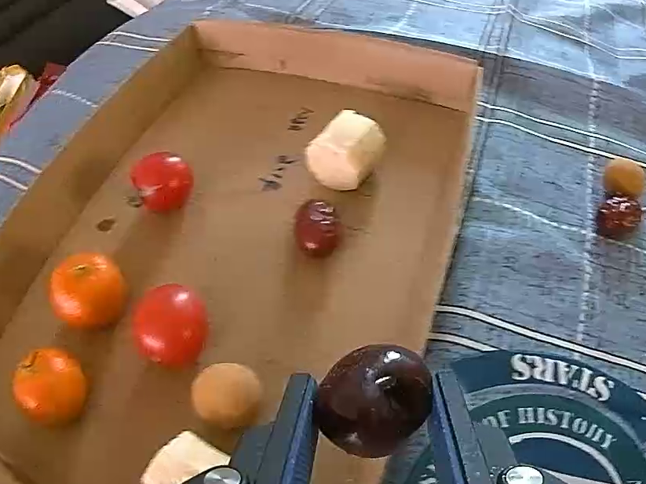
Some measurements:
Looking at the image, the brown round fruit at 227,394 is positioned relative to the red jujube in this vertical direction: down.
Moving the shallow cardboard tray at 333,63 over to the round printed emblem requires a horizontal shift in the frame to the right.
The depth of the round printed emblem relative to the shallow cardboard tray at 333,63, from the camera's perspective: closer.
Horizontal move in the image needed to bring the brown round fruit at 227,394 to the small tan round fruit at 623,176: right.
